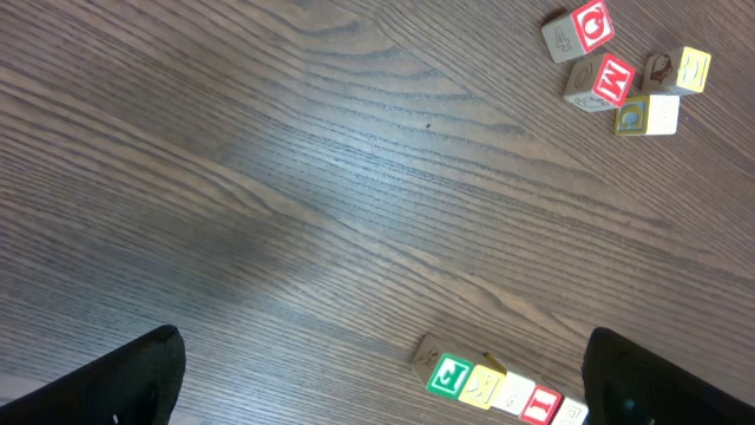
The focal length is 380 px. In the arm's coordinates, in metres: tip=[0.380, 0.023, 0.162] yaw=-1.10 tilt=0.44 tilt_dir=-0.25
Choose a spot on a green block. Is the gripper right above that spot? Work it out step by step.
Green block: pixel (452, 372)
Spot straight below the gripper: (301, 232)
Offset right in the picture: about 0.100 m
Offset up in the picture: about -0.100 m
Picture right, in the arm's axes = (cos(yaw), sin(yaw)) = (cos(-1.10), sin(-1.10)) = (0.454, -0.891)
Picture up, in the arm's axes = (-sin(yaw), cos(yaw)) = (0.891, 0.454)
Move = offset right * picture right + offset up * picture up = 0.100 * (0.454, -0.891) + (-0.100) * (0.891, 0.454) = (-0.044, -0.135) m
New position = tip + move = (0.380, 0.023) + (-0.044, -0.135) = (0.336, -0.112) m
Distance to move = sqrt((-0.044)^2 + (-0.135)^2) = 0.142 m
Lined up (within 0.02 m)? 0.142 >= 0.02, so no
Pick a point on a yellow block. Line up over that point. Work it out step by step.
Yellow block: pixel (484, 385)
Spot straight below the gripper: (301, 232)
Offset right in the picture: about 0.128 m
Offset up in the picture: about -0.115 m
Picture right, in the arm's axes = (cos(yaw), sin(yaw)) = (cos(-1.10), sin(-1.10)) = (0.454, -0.891)
Picture up, in the arm's axes = (-sin(yaw), cos(yaw)) = (0.891, 0.454)
Move = offset right * picture right + offset up * picture up = 0.128 * (0.454, -0.891) + (-0.115) * (0.891, 0.454) = (-0.044, -0.166) m
New position = tip + move = (0.380, 0.023) + (-0.044, -0.166) = (0.336, -0.143) m
Distance to move = sqrt((-0.044)^2 + (-0.166)^2) = 0.172 m
Already lined up (within 0.02 m)? 0.172 >= 0.02, so no
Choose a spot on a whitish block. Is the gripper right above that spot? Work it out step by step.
Whitish block: pixel (649, 112)
Spot straight below the gripper: (301, 232)
Offset right in the picture: about 0.260 m
Offset up in the picture: about 0.087 m
Picture right, in the arm's axes = (cos(yaw), sin(yaw)) = (cos(-1.10), sin(-1.10)) = (0.454, -0.891)
Picture up, in the arm's axes = (-sin(yaw), cos(yaw)) = (0.891, 0.454)
Move = offset right * picture right + offset up * picture up = 0.260 * (0.454, -0.891) + 0.087 * (0.891, 0.454) = (0.196, -0.192) m
New position = tip + move = (0.380, 0.023) + (0.196, -0.192) = (0.576, -0.169) m
Distance to move = sqrt(0.196^2 + (-0.192)^2) = 0.274 m
Lined up (within 0.02 m)? 0.274 >= 0.02, so no
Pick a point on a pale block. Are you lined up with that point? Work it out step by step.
Pale block: pixel (598, 84)
Spot straight below the gripper: (301, 232)
Offset right in the picture: about 0.208 m
Offset up in the picture: about 0.104 m
Picture right, in the arm's axes = (cos(yaw), sin(yaw)) = (cos(-1.10), sin(-1.10)) = (0.454, -0.891)
Picture up, in the arm's axes = (-sin(yaw), cos(yaw)) = (0.891, 0.454)
Move = offset right * picture right + offset up * picture up = 0.208 * (0.454, -0.891) + 0.104 * (0.891, 0.454) = (0.187, -0.138) m
New position = tip + move = (0.380, 0.023) + (0.187, -0.138) = (0.567, -0.115) m
Distance to move = sqrt(0.187^2 + (-0.138)^2) = 0.232 m
Lined up (within 0.02 m)? 0.232 >= 0.02, so no
